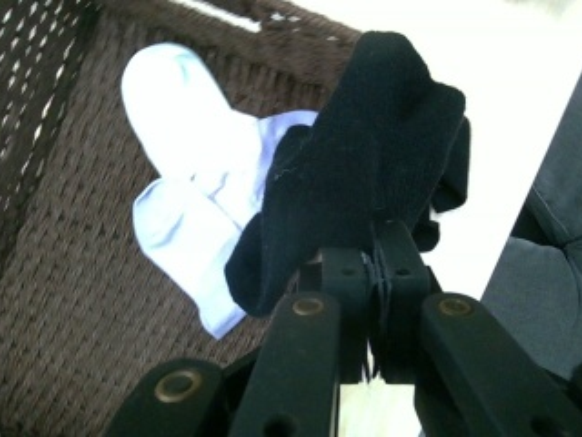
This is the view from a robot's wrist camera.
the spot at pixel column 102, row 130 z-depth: 0.356 meters
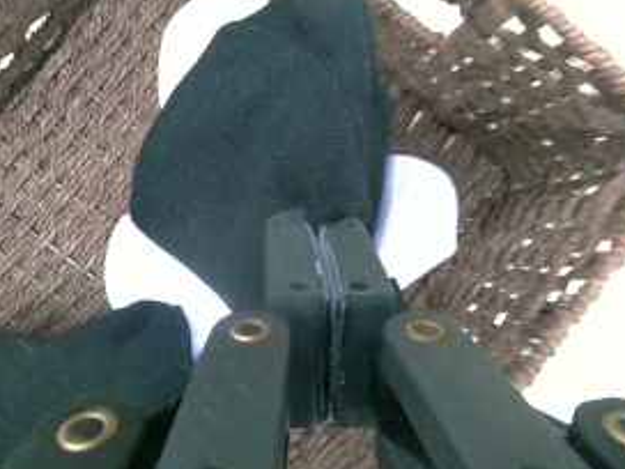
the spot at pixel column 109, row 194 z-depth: 0.258 meters
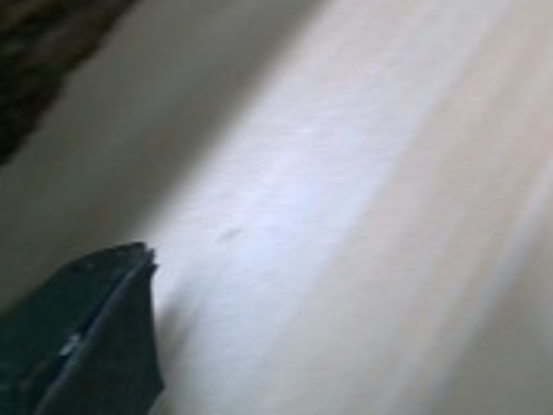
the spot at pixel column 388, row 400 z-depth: 0.107 meters
